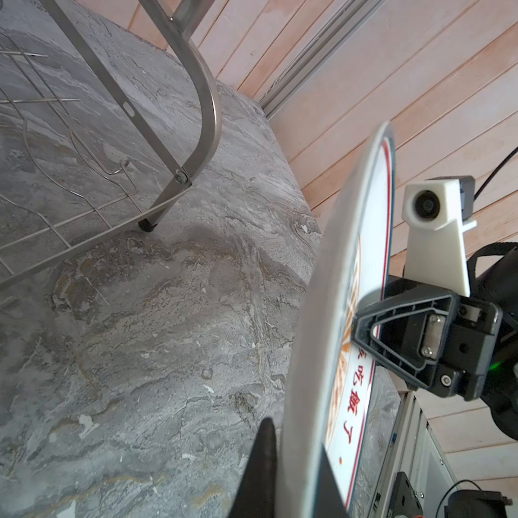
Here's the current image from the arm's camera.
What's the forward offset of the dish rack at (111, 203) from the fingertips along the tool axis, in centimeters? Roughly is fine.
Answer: Close to 21 centimeters.
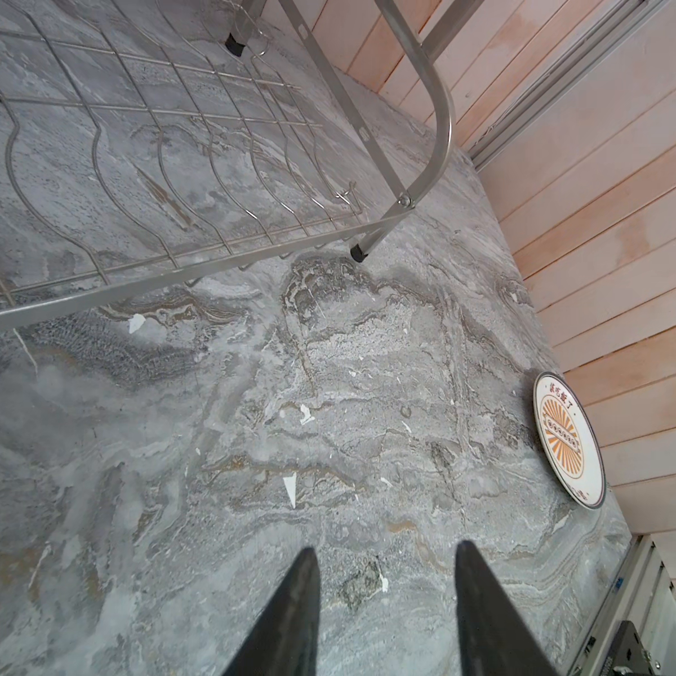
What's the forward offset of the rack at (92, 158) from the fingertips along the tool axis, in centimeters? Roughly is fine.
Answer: Close to 20 centimeters.
